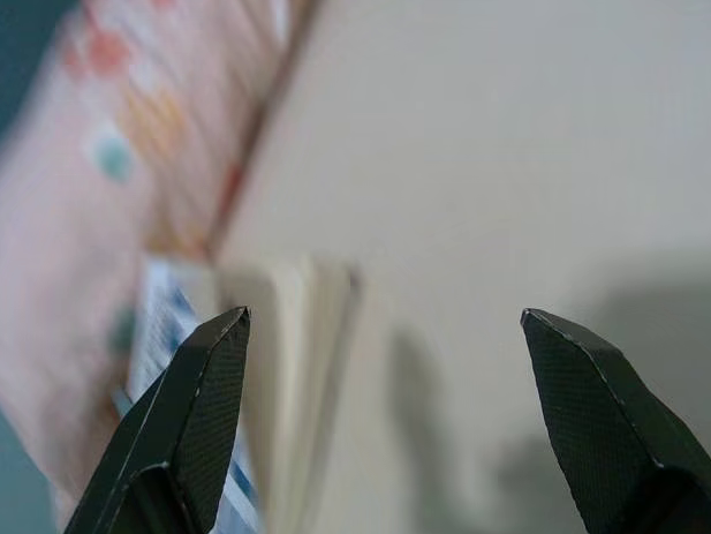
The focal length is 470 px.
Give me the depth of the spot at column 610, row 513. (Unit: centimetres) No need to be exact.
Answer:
From where the picture was taken, the spot at column 610, row 513 is about 8 centimetres away.
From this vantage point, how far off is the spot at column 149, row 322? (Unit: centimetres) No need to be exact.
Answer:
The estimated depth of the spot at column 149, row 322 from the camera is 34 centimetres.
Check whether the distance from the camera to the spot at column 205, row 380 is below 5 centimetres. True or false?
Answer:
False
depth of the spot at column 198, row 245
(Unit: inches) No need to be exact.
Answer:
From where the picture was taken, the spot at column 198, row 245 is about 14 inches away.
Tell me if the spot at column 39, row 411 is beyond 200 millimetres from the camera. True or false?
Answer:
True
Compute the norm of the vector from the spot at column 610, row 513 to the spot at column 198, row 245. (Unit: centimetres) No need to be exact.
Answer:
Measured point to point, the spot at column 610, row 513 and the spot at column 198, row 245 are 34 centimetres apart.
